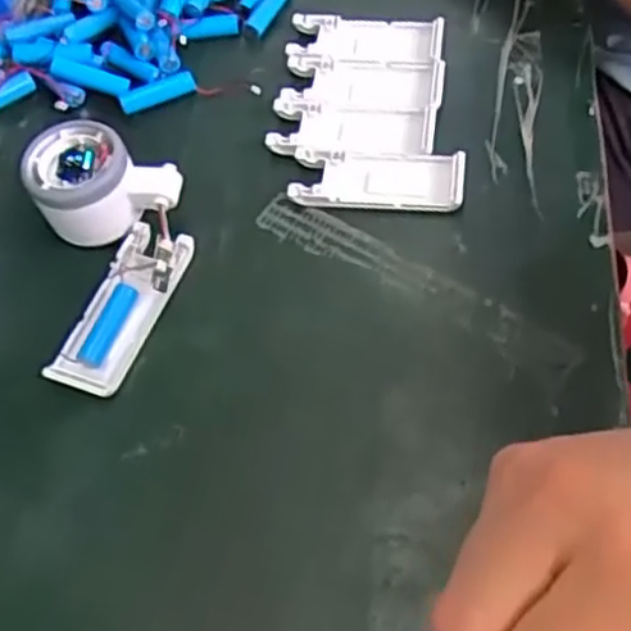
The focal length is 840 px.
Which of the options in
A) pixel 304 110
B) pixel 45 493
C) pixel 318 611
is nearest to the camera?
pixel 318 611

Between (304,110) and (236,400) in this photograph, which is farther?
(304,110)

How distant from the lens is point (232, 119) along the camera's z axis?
0.561 meters

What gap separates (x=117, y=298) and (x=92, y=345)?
0.031m

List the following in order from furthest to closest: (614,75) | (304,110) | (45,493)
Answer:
(614,75)
(304,110)
(45,493)

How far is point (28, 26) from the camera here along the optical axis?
60.2 cm

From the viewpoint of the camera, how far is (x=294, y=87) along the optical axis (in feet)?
1.821

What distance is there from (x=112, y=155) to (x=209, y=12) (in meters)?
0.165

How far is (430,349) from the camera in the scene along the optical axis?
18.03 inches

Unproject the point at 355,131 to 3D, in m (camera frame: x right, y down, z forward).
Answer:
(0.026, -0.119, 0.535)

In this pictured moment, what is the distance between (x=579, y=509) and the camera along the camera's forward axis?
0.228m

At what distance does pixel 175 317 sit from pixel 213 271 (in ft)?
0.116

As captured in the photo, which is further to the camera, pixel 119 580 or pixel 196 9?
pixel 196 9

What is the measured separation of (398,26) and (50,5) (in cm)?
25.3

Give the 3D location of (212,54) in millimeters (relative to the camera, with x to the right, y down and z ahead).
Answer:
(-72, -184, 589)

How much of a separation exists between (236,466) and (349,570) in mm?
78

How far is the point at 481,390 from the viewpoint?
0.443m

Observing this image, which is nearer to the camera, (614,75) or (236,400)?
(236,400)

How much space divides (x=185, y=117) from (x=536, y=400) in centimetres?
30.4

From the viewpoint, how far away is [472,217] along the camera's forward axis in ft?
1.627

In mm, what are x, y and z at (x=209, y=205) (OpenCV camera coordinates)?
(-66, -69, 530)

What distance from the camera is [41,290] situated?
0.516 metres

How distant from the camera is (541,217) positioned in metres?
0.493
